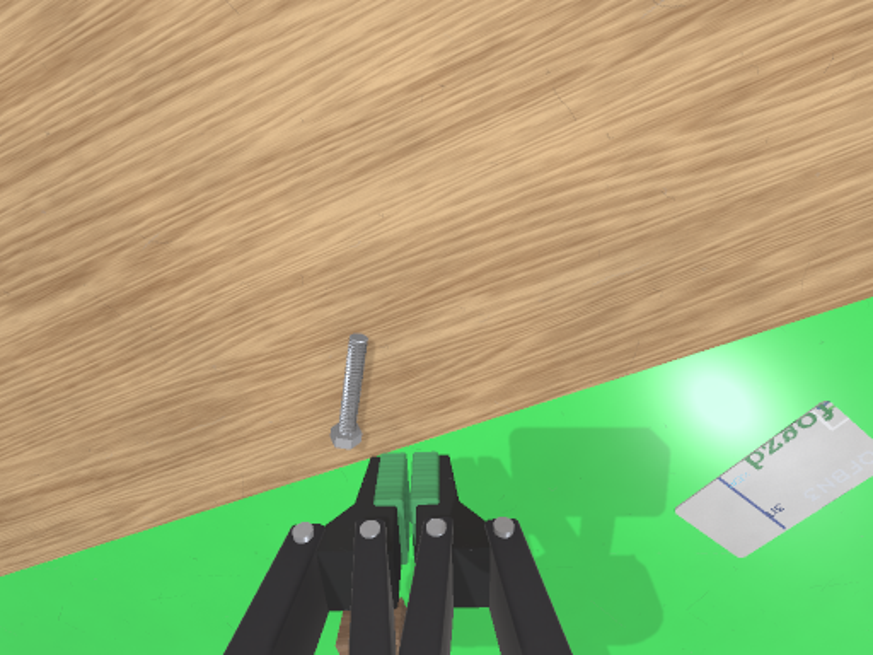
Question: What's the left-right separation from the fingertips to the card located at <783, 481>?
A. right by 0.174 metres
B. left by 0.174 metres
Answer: A

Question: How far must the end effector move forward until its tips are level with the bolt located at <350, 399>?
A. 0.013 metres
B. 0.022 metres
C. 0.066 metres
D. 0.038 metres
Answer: C

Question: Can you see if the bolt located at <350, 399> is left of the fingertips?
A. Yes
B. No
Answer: A

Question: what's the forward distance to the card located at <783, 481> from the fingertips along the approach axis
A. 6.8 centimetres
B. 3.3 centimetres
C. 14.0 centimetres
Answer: A

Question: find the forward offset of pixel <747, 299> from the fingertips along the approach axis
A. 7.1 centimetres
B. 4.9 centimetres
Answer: A

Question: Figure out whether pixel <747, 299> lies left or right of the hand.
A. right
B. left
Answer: A

